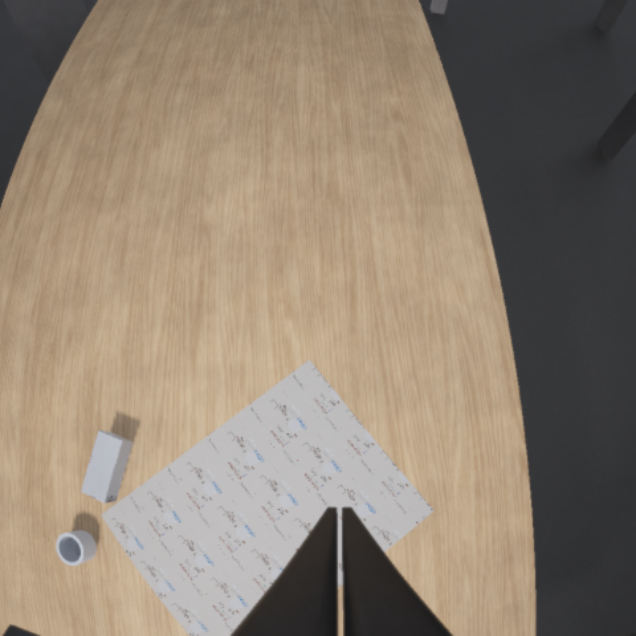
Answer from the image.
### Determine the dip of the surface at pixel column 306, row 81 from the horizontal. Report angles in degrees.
0

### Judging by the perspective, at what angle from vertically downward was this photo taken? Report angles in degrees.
19

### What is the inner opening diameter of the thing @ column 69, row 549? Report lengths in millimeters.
29

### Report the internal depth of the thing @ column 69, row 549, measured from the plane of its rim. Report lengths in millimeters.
27

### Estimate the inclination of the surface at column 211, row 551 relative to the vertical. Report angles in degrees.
90

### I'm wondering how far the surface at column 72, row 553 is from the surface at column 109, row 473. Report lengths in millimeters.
119

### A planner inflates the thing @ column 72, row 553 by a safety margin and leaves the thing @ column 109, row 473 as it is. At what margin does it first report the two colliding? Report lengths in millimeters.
50

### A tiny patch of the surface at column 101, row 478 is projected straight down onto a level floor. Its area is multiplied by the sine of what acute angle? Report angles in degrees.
90

